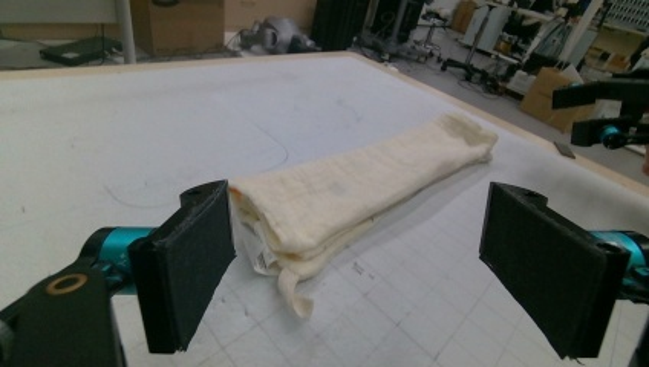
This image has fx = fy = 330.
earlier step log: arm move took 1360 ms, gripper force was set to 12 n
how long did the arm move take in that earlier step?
the arm move took 1360 ms.
Estimate the distance between the camera and the point at (551, 133).
96.9in
What distance separates the point at (153, 48) from the camera?
81.0in
does the folded cloth at (360, 187) sit further than 21in away from the lens
nope
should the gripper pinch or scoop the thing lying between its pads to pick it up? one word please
pinch
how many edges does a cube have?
a cube has 12 edges.
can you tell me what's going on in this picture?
a cream-colored folded cloth lies on a white table between two black gripper pads, with a cluttered workspace in the background.
Depth reading at the point at (446, 337)?
7.2in
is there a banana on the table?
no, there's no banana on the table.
